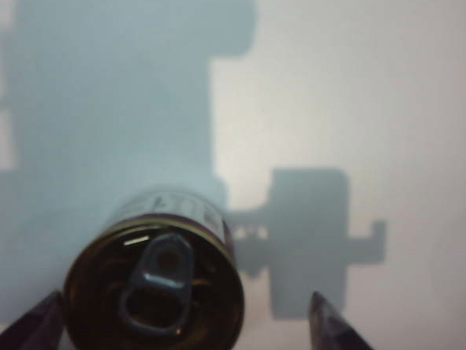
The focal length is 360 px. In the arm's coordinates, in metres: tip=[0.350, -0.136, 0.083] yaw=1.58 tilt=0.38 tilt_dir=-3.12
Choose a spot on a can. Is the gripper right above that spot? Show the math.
Can: pixel (154, 283)
Spot straight below the gripper: (188, 291)
Gap right in the image ≈ -0.009 m
Gap up in the image ≈ 0.002 m
Image right, in the arm's axes = (cos(yaw), sin(yaw)) = (cos(1.58), sin(1.58)) = (-0.009, 1.000)
Image up, in the arm's axes = (-sin(yaw), cos(yaw)) = (-1.000, -0.009)
Move = gap right × image right + gap up × image up = -0.009 × (-0.009, 1.000) + 0.002 × (-1.000, -0.009) = (-0.002, -0.009) m
New position = tip + move = (0.350, -0.136) + (-0.002, -0.009) = (0.348, -0.145) m
Distance to move = √((-0.002)² + (-0.009)²) = 0.009 m
Lined up (within 0.02 m)? 0.009 < 0.02, so yes
